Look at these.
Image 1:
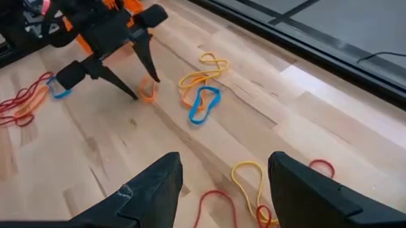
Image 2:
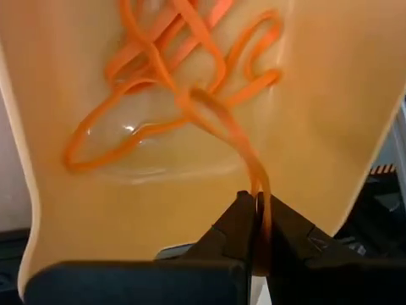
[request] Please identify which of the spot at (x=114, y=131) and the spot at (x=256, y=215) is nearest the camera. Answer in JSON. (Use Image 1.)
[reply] {"answer": "spot at (x=256, y=215)"}
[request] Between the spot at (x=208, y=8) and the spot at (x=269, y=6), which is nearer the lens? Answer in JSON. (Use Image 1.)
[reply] {"answer": "spot at (x=208, y=8)"}
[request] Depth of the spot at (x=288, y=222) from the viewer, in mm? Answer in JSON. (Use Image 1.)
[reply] {"answer_mm": 87}
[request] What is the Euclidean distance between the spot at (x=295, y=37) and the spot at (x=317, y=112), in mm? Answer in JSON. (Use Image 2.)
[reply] {"answer_mm": 45}
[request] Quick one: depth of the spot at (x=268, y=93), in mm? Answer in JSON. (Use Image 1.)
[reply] {"answer_mm": 399}
